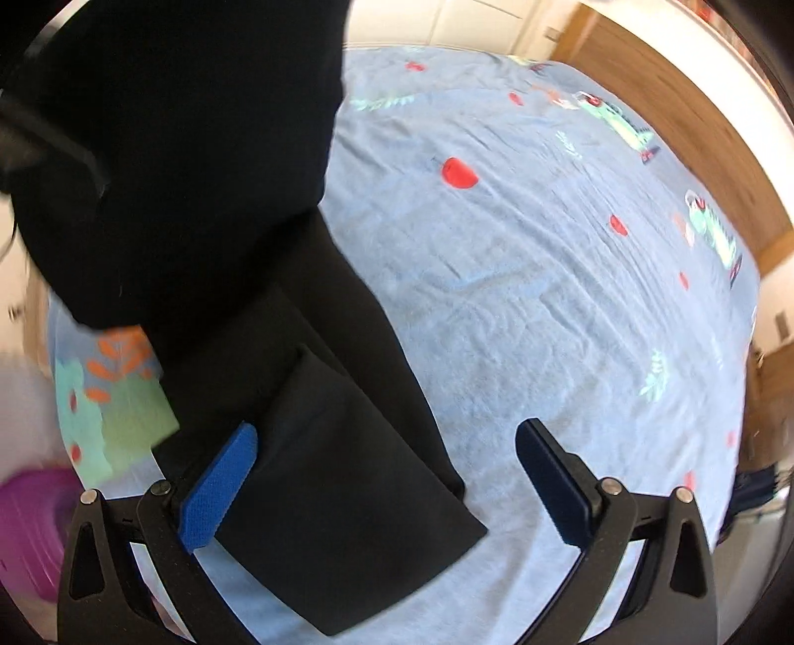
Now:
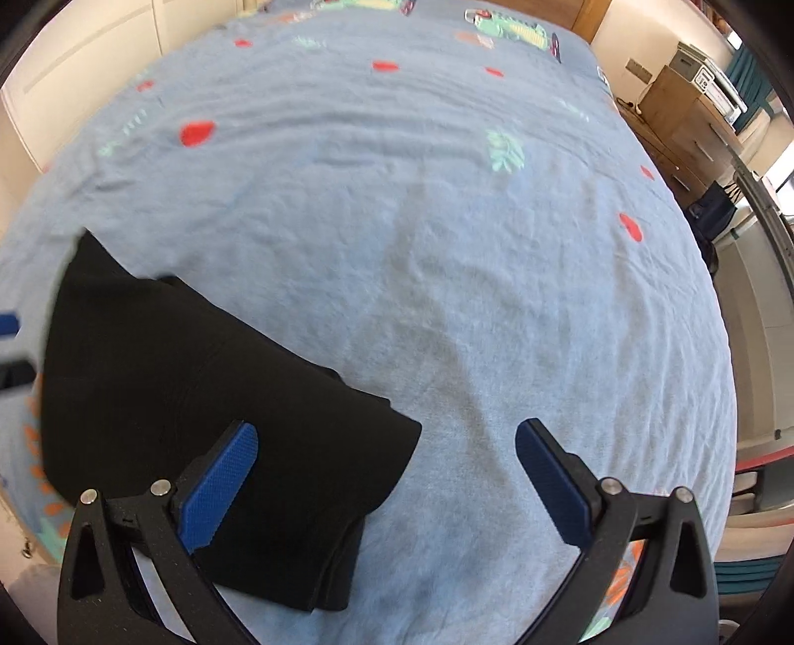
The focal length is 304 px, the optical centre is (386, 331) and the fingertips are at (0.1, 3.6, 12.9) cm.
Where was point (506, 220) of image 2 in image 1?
[621, 440]
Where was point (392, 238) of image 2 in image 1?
[557, 414]
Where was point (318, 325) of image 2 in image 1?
[474, 445]
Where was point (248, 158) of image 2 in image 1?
[494, 245]
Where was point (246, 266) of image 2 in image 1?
[453, 358]
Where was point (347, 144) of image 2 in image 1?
[570, 300]
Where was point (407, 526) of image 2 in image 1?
[421, 608]
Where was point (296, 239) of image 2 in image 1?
[500, 366]
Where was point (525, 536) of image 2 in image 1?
out of view
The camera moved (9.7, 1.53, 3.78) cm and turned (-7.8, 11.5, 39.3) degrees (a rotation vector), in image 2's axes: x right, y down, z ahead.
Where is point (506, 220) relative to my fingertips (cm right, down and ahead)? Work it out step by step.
In image 1: (621, 440)
Lens distortion: too large to triangulate
Depth by eye ≈ 23.8 cm
Right of the camera ≈ 10.5 cm
Down from the camera ≈ -9.7 cm
From the fingertips = (right, down, depth) − fingertips = (10.5, -9.7, 23.8) − (0.1, 3.6, 12.9) = (10.4, -13.3, 10.9) cm
Would the fingertips close on that exact spot? no
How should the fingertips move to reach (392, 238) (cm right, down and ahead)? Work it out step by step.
In image 1: (557, 414)
Lens distortion: too large to triangulate
Depth by eye ≈ 21.3 cm
Right of the camera ≈ 0.4 cm
Down from the camera ≈ -6.8 cm
From the fingertips = (right, down, depth) − fingertips = (0.4, -6.8, 21.3) − (0.1, 3.6, 12.9) = (0.3, -10.4, 8.4) cm
Would the fingertips close on that exact spot? no
